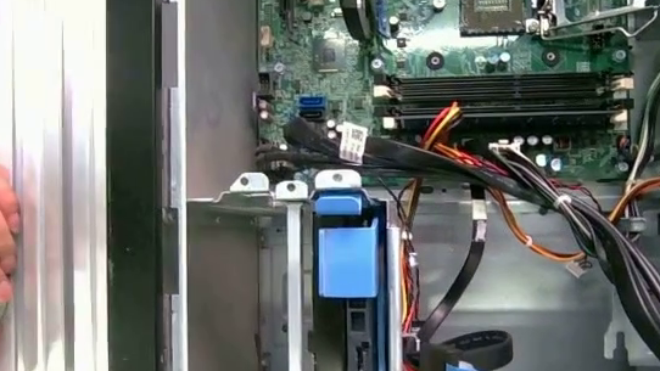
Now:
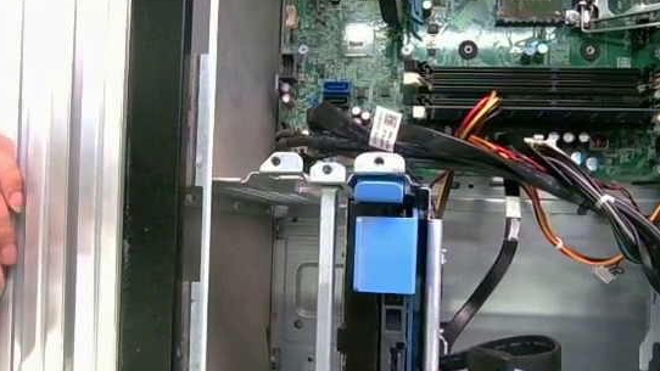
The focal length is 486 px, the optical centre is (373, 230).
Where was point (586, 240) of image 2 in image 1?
[555, 236]
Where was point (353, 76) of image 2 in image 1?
[327, 90]
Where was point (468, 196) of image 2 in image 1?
[441, 200]
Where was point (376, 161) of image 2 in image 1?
[335, 177]
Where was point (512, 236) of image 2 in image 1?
[479, 237]
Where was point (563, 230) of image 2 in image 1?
[533, 228]
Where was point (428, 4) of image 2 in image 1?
[394, 19]
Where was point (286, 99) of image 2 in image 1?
[264, 115]
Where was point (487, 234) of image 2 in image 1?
[461, 235]
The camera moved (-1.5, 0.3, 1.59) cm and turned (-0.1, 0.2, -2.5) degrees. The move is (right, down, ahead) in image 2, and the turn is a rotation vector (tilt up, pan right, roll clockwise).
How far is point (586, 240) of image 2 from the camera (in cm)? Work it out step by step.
Same point in image 1: (555, 236)
Lens distortion: small
Corrected for the turn = (555, 236) rotated by (0.1, -0.2, 2.5) degrees = (553, 243)
Parallax in x = 553 - 586 = -33 px
Pixels from centre = 553 - 373 = 180 px
Depth = (focal length · move right - pixels from centre · move ahead) / parallax = (486 · (-1.5) - 180 · 1.59) / (-33) = (-729 - 286.2) / (-33) = -1015.2 / (-33) = 30.8 cm
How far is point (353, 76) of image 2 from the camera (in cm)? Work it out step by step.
Same point in image 1: (327, 90)
Lens distortion: small
Corrected for the turn = (327, 90) rotated by (0.1, -0.2, 2.5) degrees = (331, 87)
Parallax in x = 331 - 353 = -22 px
Pixels from centre = 331 - 373 = -42 px
Depth = (focal length · move right - pixels from centre · move ahead) / parallax = (486 · (-1.5) - (-42) · 1.59) / (-22) = (-729 - (-66.78)) / (-22) = -662.22 / (-22) = 30.1 cm
